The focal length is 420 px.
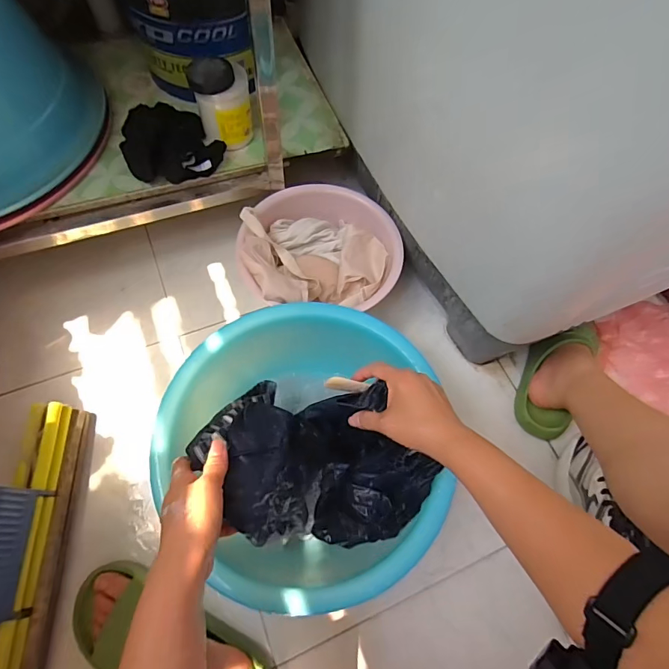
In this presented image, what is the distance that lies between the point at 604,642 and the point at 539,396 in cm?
43.0

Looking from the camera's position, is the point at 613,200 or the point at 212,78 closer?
the point at 613,200

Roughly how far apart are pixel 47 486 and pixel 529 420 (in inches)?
27.80

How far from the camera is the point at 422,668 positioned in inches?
21.59

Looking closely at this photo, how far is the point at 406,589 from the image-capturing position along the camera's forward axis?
59.5 centimetres

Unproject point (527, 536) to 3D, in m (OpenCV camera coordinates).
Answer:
(0.151, 0.158, 0.326)

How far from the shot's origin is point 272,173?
0.702 meters

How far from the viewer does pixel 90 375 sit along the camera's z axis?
0.686 m

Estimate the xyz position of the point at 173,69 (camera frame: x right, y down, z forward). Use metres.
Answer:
(-0.271, -0.445, 0.703)

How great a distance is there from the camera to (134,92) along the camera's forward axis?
2.440 feet

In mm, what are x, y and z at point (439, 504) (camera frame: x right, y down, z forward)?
(126, 203, 500)

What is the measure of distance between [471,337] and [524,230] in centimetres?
24.4

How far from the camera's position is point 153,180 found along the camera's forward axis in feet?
2.168

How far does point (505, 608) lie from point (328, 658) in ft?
0.805

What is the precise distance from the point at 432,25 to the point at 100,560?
792 mm

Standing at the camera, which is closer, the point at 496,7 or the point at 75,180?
the point at 496,7

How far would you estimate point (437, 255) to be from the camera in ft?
2.004

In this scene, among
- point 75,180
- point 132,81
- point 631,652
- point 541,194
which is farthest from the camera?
point 132,81

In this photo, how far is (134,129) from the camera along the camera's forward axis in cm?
61.1

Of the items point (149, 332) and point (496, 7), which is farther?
point (149, 332)

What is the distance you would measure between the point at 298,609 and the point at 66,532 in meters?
0.348

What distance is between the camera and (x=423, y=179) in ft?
1.845

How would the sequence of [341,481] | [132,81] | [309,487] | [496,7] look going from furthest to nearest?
[132,81] > [341,481] > [309,487] > [496,7]
